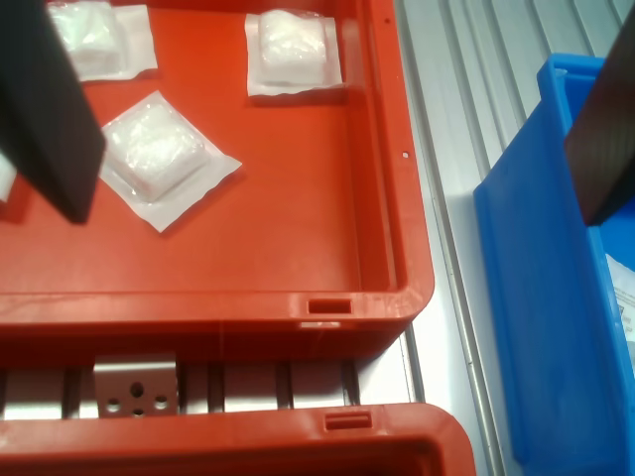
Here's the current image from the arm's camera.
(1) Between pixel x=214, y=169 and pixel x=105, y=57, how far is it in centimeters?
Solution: 11.2 centimetres.
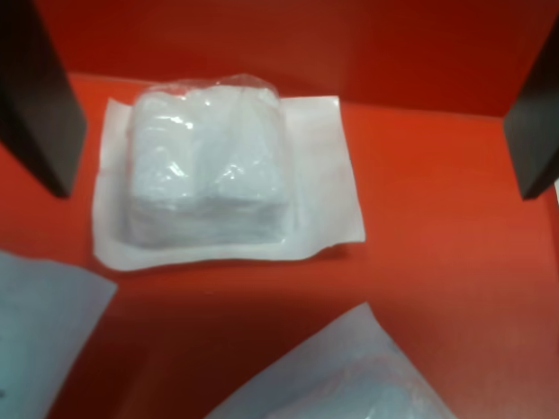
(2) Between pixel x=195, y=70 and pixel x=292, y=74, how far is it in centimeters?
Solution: 3.7 centimetres.
